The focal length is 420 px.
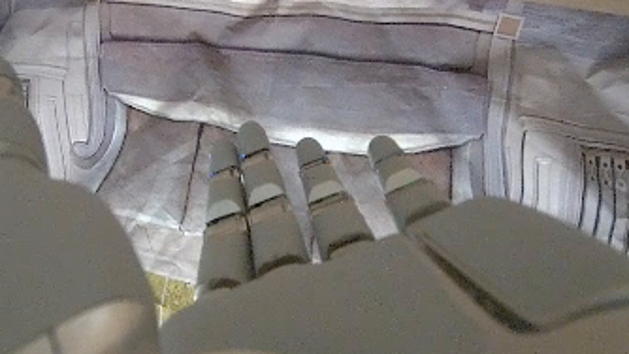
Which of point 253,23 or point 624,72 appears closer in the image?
point 624,72

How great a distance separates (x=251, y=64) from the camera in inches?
24.27

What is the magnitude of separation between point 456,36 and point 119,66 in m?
0.479

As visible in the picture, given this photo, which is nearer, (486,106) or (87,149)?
(486,106)

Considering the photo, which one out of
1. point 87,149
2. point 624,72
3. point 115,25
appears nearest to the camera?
point 624,72

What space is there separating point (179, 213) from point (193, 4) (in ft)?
0.947

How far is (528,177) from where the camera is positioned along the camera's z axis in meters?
0.521

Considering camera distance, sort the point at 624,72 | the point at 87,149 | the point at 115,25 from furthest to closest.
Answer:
the point at 87,149 → the point at 115,25 → the point at 624,72

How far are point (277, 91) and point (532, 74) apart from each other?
1.013 ft

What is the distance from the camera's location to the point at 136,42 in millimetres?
612

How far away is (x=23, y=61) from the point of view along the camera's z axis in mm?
594

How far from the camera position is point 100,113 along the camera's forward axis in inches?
24.88

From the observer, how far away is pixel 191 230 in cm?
56.4

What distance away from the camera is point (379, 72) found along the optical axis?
1.919ft

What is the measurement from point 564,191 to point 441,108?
0.154 metres

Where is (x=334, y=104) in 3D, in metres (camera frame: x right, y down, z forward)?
(0.022, -0.092, 0.589)

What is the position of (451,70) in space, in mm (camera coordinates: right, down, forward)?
(160, -120, 547)

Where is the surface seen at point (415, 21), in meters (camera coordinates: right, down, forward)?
(0.122, -0.182, 0.560)

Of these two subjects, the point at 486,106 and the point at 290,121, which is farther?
the point at 290,121

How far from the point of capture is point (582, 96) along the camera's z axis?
53.1 centimetres

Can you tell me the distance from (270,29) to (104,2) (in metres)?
0.255

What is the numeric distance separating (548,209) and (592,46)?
18.3cm

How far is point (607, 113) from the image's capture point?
1.715ft
